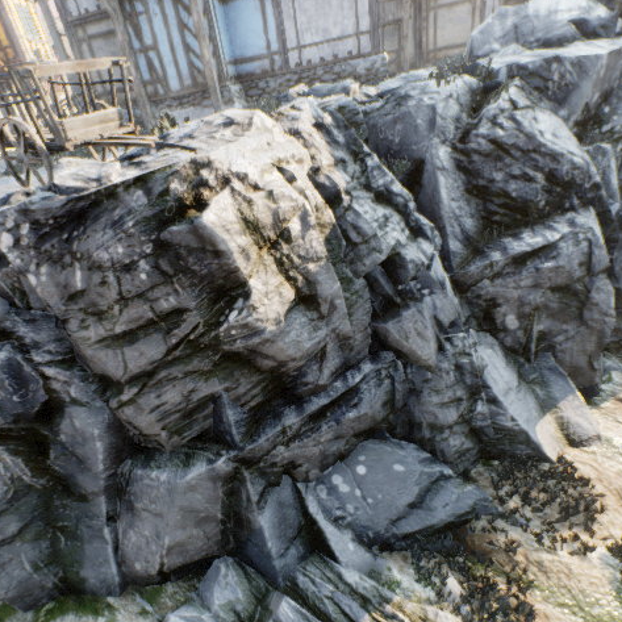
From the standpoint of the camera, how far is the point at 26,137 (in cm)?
675

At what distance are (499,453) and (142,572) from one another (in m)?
7.83

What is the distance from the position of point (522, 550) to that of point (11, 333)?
32.3ft

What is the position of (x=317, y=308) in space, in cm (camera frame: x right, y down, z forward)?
(9, -2, 739)

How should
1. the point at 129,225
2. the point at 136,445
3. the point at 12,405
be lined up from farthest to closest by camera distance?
1. the point at 136,445
2. the point at 12,405
3. the point at 129,225

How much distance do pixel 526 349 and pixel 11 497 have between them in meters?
11.3

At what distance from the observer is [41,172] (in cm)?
1072

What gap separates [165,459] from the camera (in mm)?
6799

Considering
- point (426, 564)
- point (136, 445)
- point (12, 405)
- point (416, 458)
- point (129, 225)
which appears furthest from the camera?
point (416, 458)

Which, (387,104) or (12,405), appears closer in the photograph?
(12,405)

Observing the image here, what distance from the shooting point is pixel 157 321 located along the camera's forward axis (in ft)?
19.6

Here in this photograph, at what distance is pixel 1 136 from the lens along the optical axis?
6.65 metres

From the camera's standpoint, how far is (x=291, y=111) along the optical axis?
8503mm

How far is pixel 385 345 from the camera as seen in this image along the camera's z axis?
867 cm

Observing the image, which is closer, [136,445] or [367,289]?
[136,445]

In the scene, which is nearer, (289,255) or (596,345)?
(289,255)

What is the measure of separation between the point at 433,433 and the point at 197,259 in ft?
19.9

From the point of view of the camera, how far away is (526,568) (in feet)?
25.9

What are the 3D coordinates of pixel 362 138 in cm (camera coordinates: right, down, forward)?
(116, -401, 1049)

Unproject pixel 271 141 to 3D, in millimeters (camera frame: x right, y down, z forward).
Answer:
(-661, -2667, 6959)

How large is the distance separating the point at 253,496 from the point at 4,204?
19.5 feet

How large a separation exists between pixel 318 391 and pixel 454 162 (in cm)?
622

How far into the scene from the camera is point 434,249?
9372mm
